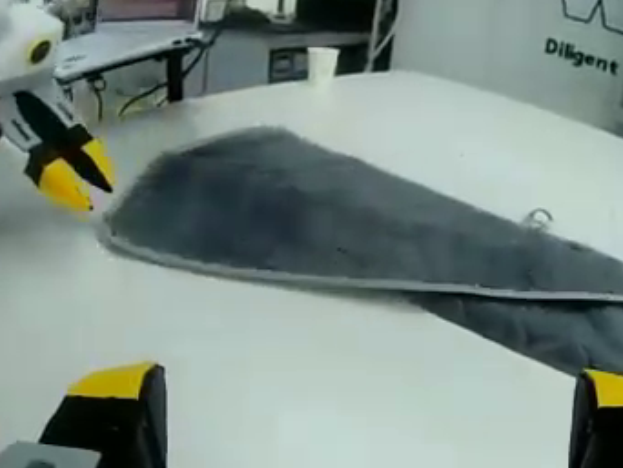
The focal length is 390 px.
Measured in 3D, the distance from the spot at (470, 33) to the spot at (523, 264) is 265 cm.
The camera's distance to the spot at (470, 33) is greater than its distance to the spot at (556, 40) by 36 cm.
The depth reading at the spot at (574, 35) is 184 cm.
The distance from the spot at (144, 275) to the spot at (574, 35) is 274 cm.
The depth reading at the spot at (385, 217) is 34 cm.
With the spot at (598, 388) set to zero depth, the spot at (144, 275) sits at 20 cm.
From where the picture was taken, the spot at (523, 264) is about 28 cm away.
